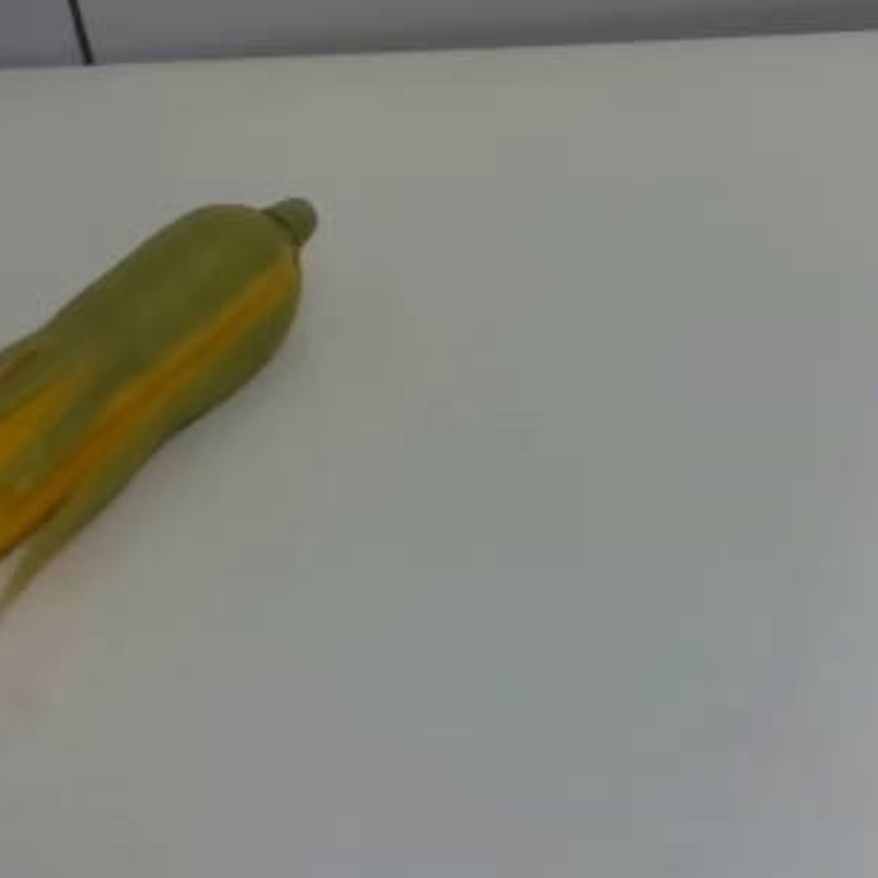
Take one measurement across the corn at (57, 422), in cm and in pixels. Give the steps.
True size ≈ 5.2 cm
Edges: (6, 347), (110, 499)
Apparent size = √((110 − 6)² + (499 − 347)²) = 184 px
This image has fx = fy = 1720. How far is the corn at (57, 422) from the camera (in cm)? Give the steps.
Depth = focal length × true size ÷ apparent size = 1720 × 5.2 ÷ 184 = 48.6 cm
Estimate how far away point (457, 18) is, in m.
0.688
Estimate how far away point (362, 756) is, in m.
0.456
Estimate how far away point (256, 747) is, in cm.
45.8
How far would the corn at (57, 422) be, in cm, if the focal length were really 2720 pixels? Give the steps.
Depth = focal length × true size ÷ apparent size = 2720 × 5.2 ÷ 184 = 76.9 cm
